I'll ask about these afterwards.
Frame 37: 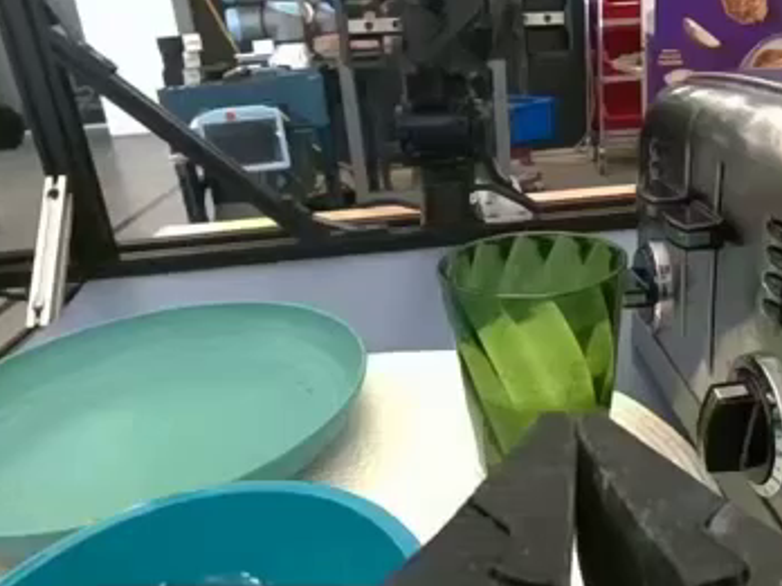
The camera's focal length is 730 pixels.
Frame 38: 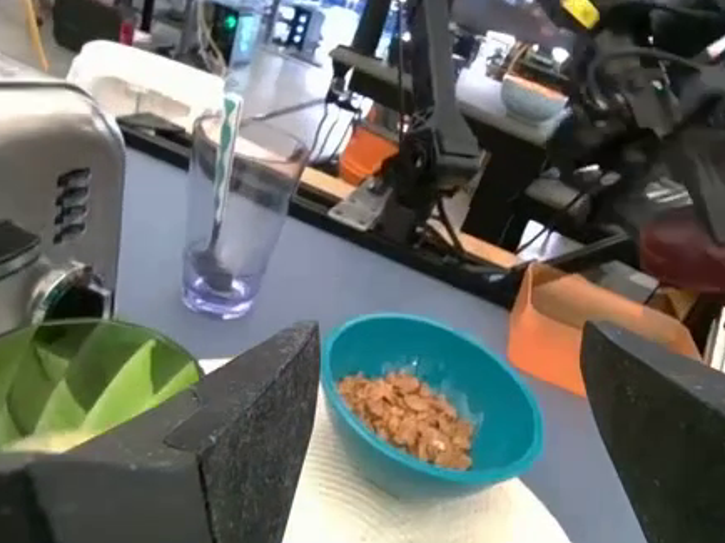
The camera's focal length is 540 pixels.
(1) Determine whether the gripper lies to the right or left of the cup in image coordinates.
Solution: Right.
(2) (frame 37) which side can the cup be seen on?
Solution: Right.
